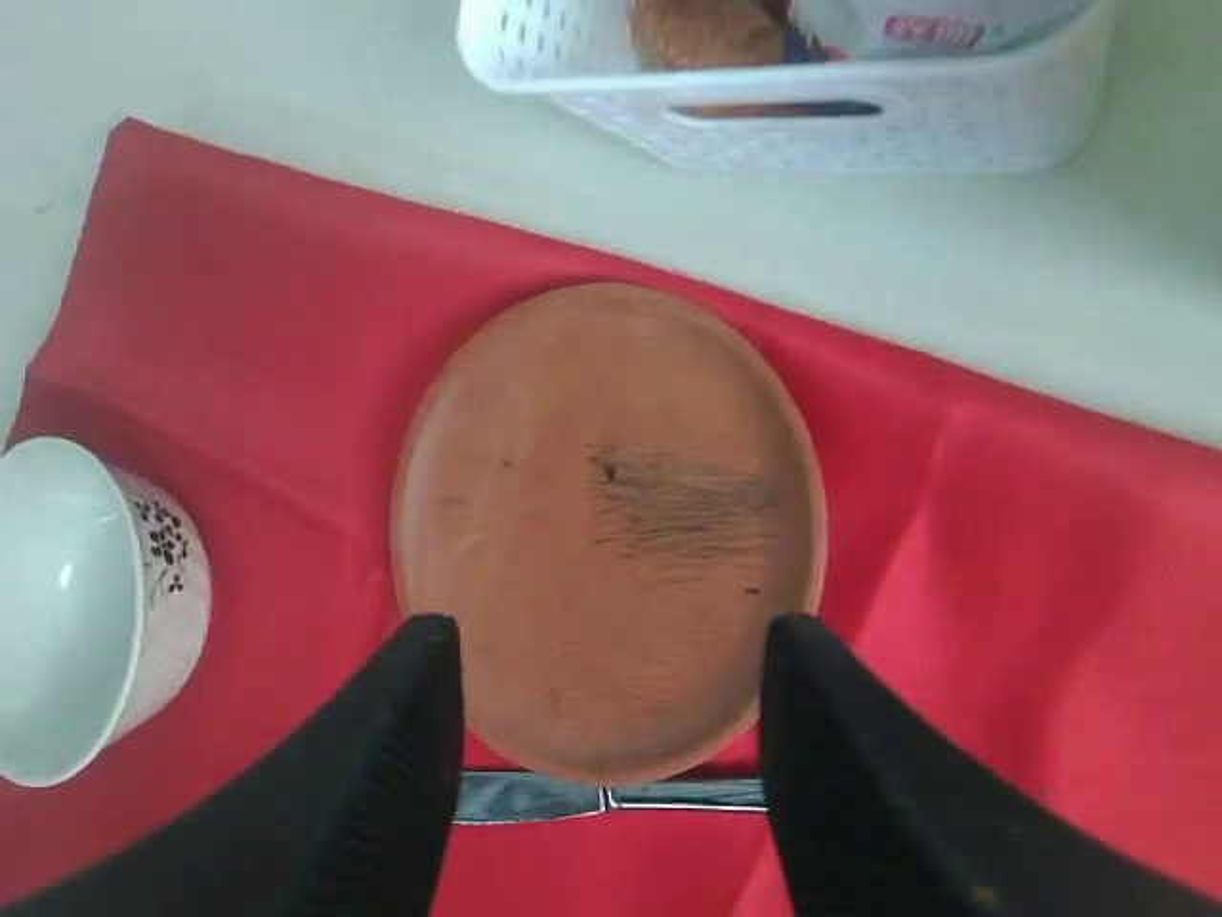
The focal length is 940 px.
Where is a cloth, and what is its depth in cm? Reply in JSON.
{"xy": [252, 335], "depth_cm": 37.9}
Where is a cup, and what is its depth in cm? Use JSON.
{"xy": [104, 562], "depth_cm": 40.3}
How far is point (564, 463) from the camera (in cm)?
29.8
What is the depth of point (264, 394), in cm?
37.3
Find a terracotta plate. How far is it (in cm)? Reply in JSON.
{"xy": [608, 491], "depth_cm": 28.9}
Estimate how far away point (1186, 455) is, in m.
0.218
